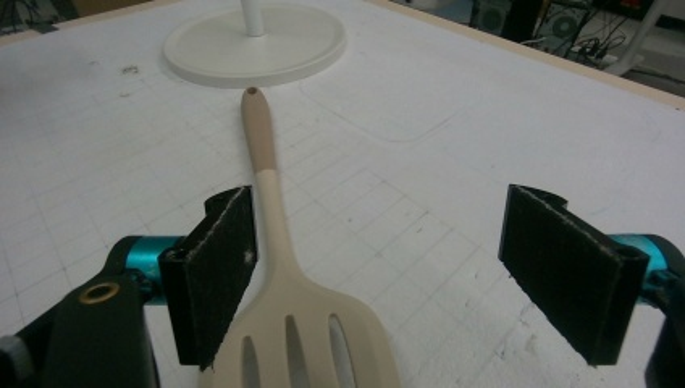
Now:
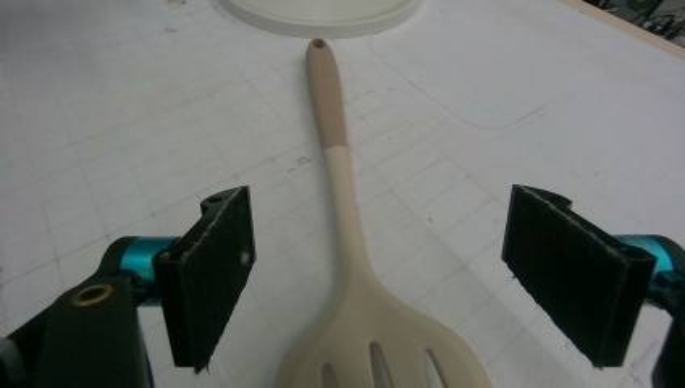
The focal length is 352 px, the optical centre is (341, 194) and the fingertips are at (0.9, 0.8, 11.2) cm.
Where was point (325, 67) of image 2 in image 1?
[257, 108]
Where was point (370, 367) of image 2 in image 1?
[285, 335]
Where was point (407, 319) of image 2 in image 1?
[319, 294]
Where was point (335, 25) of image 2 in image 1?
[269, 74]
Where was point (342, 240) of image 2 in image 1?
[270, 245]
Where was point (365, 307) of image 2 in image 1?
[285, 291]
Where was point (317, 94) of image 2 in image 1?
[250, 131]
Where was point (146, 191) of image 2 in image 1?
[100, 228]
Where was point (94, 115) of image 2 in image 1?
[54, 172]
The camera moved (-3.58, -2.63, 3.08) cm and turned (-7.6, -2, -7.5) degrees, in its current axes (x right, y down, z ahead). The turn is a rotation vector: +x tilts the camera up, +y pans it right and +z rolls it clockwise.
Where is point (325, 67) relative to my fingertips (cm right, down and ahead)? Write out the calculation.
Match in image 1: (257, 108)
Lens distortion: small
Corrected for the turn = (257, 108) rotated by (7.6, 2, 7.5) degrees = (282, 47)
Parallax in x = 282 - 325 = -43 px
Pixels from centre = 282 - 341 = -59 px
Depth = (focal length * move right - pixels from centre * move ahead) / parallax = (352 * (-3.58) - (-59) * 3.08) / (-43) = (-1260.16 - (-181.72)) / (-43) = -1078.44 / (-43) = 25.1 cm
Right of the camera = (x - centre x) * depth / focal length = (325 - 341) * 25.1 / 352 = -1.1 cm
Down from the camera = (y - centre y) * depth / focal length = (67 - 194) * 25.1 / 352 = -9.1 cm
From the fingertips = (right, down, depth) - fingertips = (-1.1, -9.1, 25.1) - (0.9, 0.8, 11.2) = (-2.0, -9.9, 13.9) cm
Between the fingers? no
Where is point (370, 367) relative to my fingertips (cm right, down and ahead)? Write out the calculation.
Match in image 1: (285, 335)
Lens distortion: small
Corrected for the turn = (285, 335) rotated by (7.6, 2, 7.5) degrees = (285, 276)
Parallax in y = 276 - 367 = -91 px
Pixels from centre = 276 - 194 = 82 px
Depth = (focal length * move down - pixels from centre * move ahead) / parallax = (352 * (-2.63) - 82 * 3.08) / (-91) = (-925.76 - 252.56) / (-91) = -1178.32 / (-91) = 12.9 cm
Right of the camera = (x - centre x) * depth / focal length = (370 - 341) * 12.9 / 352 = 1.1 cm
Down from the camera = (y - centre y) * depth / focal length = (367 - 194) * 12.9 / 352 = 6.3 cm
From the fingertips = (right, down, depth) - fingertips = (1.1, 6.3, 12.9) - (0.9, 0.8, 11.2) = (0.2, 5.5, 1.7) cm
Between the fingers? no
